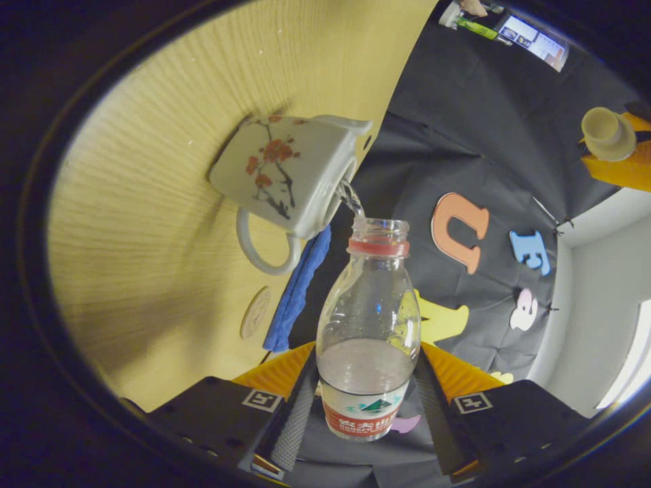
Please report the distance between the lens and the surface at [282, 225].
~3.8 in
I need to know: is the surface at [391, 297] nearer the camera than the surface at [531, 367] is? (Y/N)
Y
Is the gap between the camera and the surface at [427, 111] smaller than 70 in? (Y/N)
Y
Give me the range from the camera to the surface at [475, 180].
~32.2 in
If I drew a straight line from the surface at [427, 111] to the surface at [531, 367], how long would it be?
~65.3 in
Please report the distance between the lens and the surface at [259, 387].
~3.1 in
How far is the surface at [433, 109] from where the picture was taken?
~28.3 in
